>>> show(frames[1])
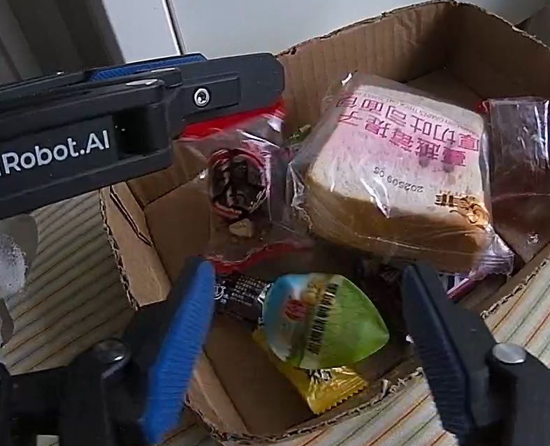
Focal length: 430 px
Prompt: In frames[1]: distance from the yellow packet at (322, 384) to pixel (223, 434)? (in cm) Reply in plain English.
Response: Somewhere around 5.8 centimeters.

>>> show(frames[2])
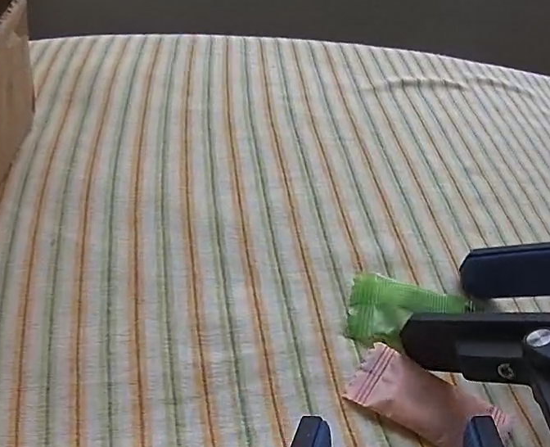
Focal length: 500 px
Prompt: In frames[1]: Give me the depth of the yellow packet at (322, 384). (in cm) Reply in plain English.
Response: The depth is 17.1 centimeters.

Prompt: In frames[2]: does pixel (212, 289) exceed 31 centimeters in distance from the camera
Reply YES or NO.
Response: NO

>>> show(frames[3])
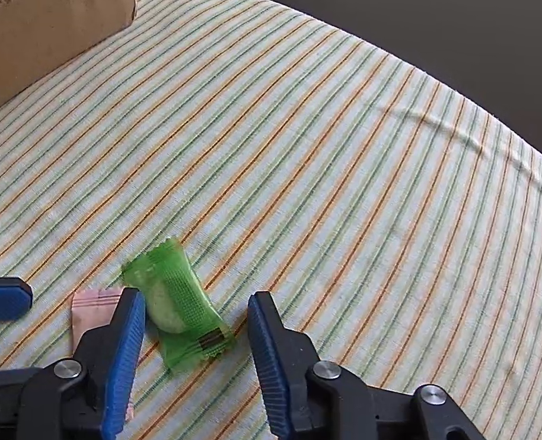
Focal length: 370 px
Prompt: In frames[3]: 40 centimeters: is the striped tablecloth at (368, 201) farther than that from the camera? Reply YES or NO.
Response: NO

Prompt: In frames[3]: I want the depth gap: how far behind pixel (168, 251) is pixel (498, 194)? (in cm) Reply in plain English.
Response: Something like 3.8 centimeters.

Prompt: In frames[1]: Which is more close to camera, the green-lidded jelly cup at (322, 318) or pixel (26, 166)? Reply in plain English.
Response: Pixel (26, 166), by the look of it.

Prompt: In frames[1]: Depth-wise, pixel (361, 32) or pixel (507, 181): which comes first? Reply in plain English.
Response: Pretty sure it's pixel (507, 181).

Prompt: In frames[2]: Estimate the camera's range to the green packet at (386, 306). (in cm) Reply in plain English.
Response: 15.7 centimeters.

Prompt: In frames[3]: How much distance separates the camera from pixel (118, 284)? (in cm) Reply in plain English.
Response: Depth: 12.6 centimeters.

